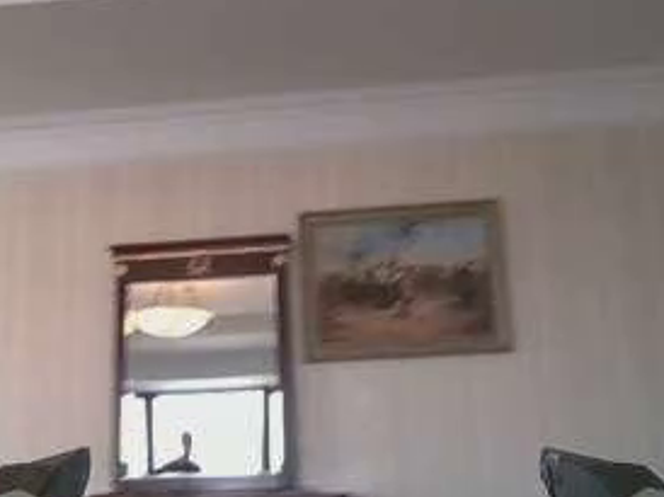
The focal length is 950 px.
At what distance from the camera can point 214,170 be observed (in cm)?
389.2

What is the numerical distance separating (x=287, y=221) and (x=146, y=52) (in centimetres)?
87.0

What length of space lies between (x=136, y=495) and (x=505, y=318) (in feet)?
4.93

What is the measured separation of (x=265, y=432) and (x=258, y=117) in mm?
1282

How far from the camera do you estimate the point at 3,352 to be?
3760 millimetres

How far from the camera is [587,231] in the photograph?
3706 mm

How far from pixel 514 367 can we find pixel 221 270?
1.18m

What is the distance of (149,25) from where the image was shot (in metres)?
3.26

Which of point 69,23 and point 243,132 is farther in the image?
point 243,132

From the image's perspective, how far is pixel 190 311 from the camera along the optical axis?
370.1 cm

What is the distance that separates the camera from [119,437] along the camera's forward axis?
11.763ft

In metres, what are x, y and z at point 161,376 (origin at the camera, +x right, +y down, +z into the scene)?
(-0.663, 0.496, 3.645)

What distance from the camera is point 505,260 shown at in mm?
3694

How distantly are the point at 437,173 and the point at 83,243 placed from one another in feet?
4.80

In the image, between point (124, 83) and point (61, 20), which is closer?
point (61, 20)

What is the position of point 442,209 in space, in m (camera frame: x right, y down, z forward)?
(0.427, -0.153, 3.764)

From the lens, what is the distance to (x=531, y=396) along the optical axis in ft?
11.69

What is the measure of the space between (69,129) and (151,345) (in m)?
1.00

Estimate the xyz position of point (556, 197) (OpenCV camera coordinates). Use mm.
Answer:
(864, -199, 3749)

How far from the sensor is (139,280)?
3.74 meters
